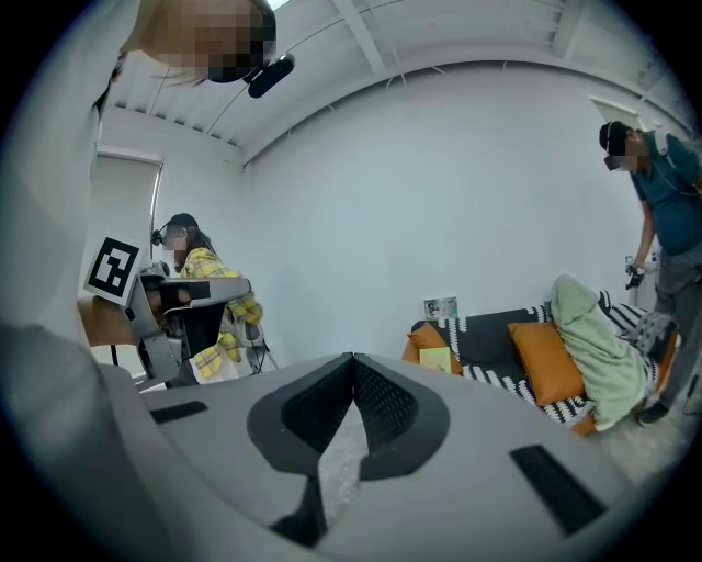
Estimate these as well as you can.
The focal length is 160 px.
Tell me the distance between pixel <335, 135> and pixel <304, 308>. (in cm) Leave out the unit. 163
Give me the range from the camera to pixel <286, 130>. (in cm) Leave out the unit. 135
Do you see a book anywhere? Yes
